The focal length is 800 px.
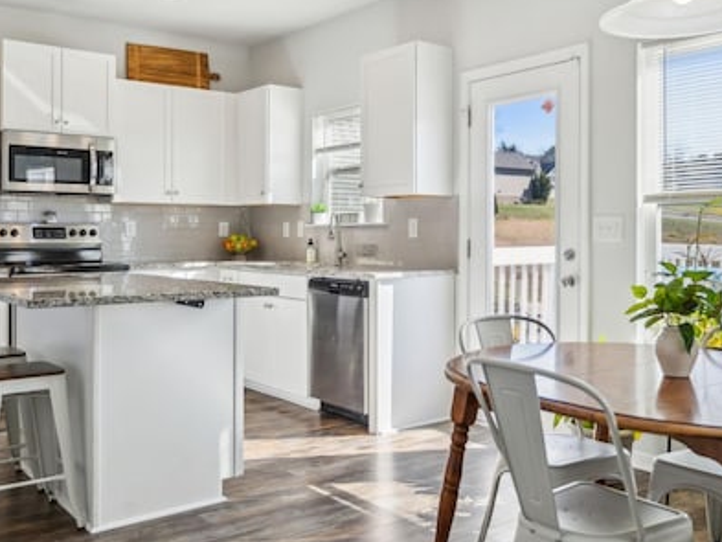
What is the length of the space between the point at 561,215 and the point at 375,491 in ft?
5.48

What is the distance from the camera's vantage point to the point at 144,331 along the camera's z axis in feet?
10.1

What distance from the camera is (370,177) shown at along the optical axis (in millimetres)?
4944

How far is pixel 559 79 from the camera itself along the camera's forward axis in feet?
13.2

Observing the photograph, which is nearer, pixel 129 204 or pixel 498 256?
pixel 498 256

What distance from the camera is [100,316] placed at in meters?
2.96

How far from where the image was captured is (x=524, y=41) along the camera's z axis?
4.24 m

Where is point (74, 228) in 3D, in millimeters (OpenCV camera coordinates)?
(-2069, -310, 5858)

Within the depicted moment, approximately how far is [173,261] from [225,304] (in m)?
3.24

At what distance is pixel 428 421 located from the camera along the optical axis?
15.3 ft

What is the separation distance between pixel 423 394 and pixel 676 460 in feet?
7.66

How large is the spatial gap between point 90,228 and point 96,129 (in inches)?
29.9

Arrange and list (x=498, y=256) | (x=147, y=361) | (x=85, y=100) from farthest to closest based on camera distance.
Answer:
(x=85, y=100) > (x=498, y=256) > (x=147, y=361)

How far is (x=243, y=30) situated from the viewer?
243 inches

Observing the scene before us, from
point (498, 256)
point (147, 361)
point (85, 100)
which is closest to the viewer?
point (147, 361)

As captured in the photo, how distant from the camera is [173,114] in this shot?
6051mm

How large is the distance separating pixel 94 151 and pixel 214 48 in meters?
1.51

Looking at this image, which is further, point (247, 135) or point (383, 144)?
point (247, 135)

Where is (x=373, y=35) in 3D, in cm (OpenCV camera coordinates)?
(9, -160, 536)

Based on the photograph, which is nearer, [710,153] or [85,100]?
[710,153]

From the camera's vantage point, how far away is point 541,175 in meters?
4.19

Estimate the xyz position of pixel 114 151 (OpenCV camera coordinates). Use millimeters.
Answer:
(-1765, -861, 5780)

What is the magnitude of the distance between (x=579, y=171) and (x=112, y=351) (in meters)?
2.36
